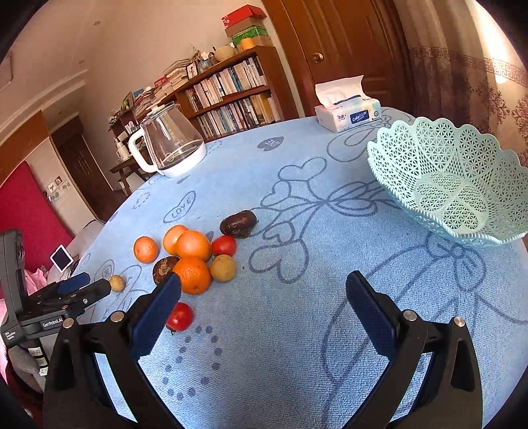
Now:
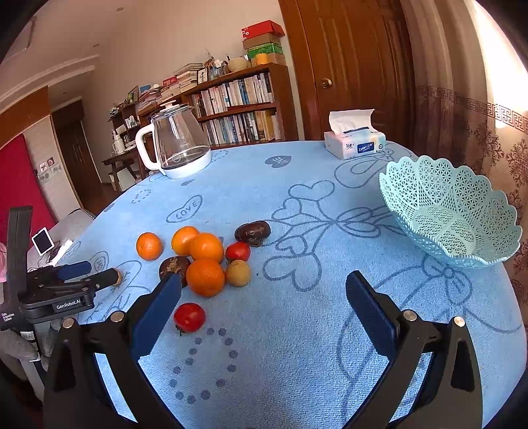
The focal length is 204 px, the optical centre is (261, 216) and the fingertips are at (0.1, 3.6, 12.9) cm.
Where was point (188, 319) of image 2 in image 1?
[177, 319]
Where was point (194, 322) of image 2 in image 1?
[183, 321]
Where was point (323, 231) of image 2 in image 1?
[313, 214]
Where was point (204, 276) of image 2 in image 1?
[187, 275]
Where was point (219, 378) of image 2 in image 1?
[204, 376]
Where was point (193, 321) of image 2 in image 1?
[182, 320]
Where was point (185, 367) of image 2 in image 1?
[175, 365]
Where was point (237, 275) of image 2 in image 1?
[219, 271]
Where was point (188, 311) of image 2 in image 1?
[177, 311]
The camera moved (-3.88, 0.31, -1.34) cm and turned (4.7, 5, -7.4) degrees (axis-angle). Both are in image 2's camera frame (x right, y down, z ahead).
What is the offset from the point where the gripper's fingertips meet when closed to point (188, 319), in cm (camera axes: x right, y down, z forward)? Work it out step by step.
Match in image 1: (177, 319)
Lens distortion: too large to triangulate
Estimated depth: about 15.1 cm
Right of the camera: about -6.3 cm
Down from the camera: about 8.9 cm
Offset = (right, down, depth) - fingertips = (-6.3, 8.9, 15.1) - (0.1, 3.6, 12.9) = (-6.4, 5.3, 2.2) cm
Would closing now pinch that exact spot? no
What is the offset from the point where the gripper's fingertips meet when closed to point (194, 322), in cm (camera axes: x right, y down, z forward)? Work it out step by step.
Match in image 1: (183, 321)
Lens distortion: too large to triangulate
Estimated depth: about 15.2 cm
Right of the camera: about -5.8 cm
Down from the camera: about 9.2 cm
Offset = (right, down, depth) - fingertips = (-5.8, 9.2, 15.2) - (0.1, 3.6, 12.9) = (-5.9, 5.6, 2.3) cm
Would closing now pinch that exact spot? no
